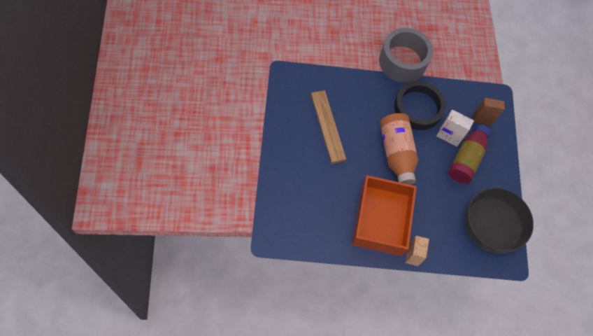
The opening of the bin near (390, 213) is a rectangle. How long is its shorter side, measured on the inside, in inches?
3.2 inches
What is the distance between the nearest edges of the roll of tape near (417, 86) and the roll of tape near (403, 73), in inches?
0.5 inches
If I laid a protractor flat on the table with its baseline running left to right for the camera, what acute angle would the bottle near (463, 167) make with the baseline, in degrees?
60°
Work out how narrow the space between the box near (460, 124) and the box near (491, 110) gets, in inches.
1.7 inches
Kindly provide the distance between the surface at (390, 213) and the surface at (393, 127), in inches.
6.1 inches
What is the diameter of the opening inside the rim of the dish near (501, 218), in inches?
4.5 inches
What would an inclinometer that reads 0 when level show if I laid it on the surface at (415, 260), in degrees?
90°
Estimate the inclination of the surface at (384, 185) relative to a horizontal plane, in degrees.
90°
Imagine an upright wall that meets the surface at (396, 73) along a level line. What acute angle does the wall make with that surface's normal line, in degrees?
90°
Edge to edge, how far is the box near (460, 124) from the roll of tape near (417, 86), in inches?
0.4 inches
